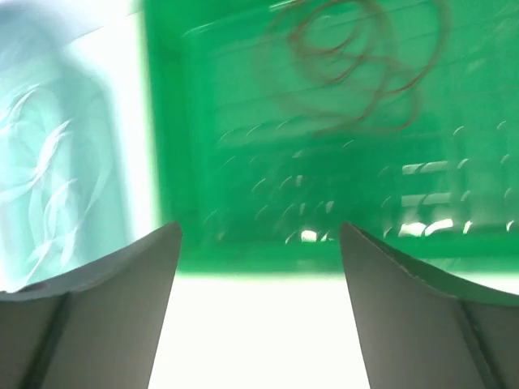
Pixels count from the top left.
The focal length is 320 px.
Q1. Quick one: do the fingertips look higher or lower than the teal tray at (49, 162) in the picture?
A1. lower

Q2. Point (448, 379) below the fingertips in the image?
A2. yes

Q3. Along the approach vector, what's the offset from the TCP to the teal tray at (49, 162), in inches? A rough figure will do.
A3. 8

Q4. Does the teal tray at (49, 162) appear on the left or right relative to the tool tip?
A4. left

